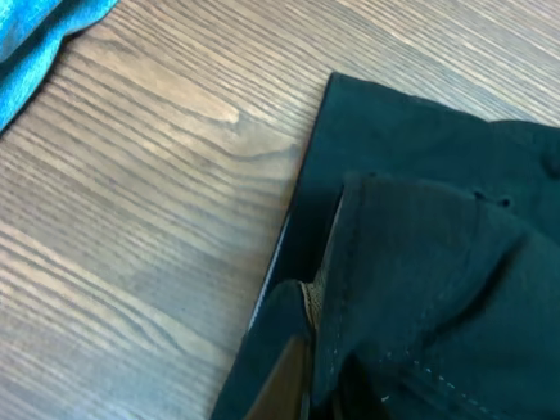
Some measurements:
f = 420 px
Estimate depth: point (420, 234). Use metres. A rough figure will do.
~0.23 metres.
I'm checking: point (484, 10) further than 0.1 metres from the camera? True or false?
True.
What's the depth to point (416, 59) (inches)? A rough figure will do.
~10 inches.
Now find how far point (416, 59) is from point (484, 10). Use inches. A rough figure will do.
~2 inches.
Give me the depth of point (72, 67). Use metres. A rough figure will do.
~0.26 metres.
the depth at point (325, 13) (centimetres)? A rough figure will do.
~26 centimetres.
